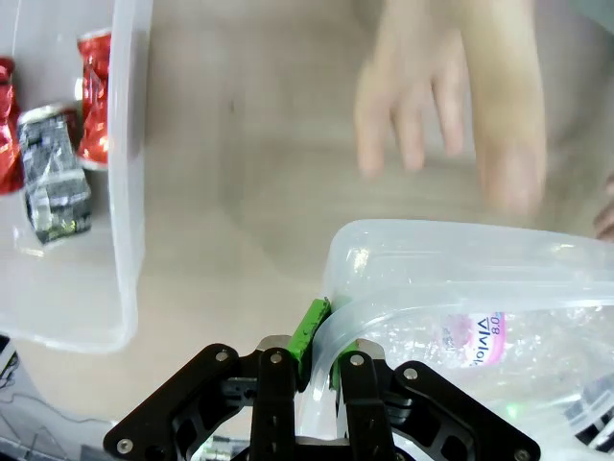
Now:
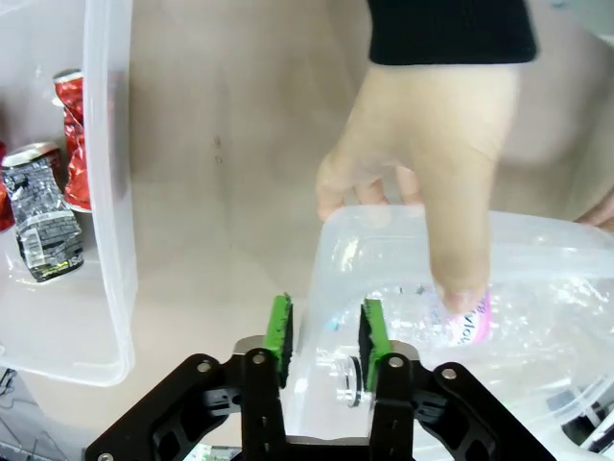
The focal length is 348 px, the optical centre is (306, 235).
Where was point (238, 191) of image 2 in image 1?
[250, 156]
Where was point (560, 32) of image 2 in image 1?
[561, 15]
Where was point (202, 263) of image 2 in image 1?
[212, 230]
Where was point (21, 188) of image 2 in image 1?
[35, 147]
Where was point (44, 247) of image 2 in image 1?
[53, 209]
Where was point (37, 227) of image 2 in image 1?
[48, 188]
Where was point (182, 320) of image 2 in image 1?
[188, 291]
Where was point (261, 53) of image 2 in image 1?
[276, 22]
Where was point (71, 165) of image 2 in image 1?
[87, 124]
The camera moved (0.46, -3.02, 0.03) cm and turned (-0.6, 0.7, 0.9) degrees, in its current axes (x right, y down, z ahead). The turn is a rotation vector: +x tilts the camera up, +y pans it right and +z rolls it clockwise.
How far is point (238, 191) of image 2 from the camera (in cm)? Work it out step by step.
Same point in image 1: (250, 156)
Lens distortion: small
Without the rotation = (250, 156) rotated by (0.6, -0.7, -0.9) degrees = (244, 153)
Parallax in y = 153 - 191 = -38 px
Pixels from centre = 153 - 235 = -82 px
Depth = (focal length * move down - pixels from centre * move ahead) / parallax = (348 * (-3.02) - (-82) * 0.03) / (-38) = (-1050.96 - (-2.46)) / (-38) = -1048.5 / (-38) = 27.6 cm
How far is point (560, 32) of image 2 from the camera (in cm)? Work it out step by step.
Same point in image 1: (561, 15)
Lens distortion: too large to triangulate
Depth by eye ~ 22.1 cm
